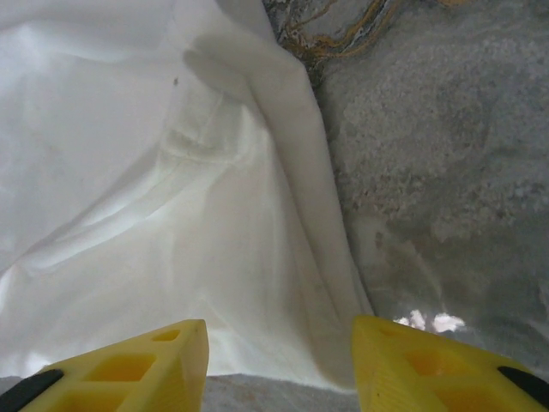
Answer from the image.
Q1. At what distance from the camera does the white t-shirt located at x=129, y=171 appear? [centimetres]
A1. The camera is 15.3 cm from the white t-shirt located at x=129, y=171.

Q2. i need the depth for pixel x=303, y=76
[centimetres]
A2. I'd estimate 10.4 cm.

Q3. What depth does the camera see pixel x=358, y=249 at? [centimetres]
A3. Maybe 11.0 cm.

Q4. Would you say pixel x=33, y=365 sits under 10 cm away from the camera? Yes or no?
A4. no

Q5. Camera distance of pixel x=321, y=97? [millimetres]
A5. I'd estimate 105 mm.

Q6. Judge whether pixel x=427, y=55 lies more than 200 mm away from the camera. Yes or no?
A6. no

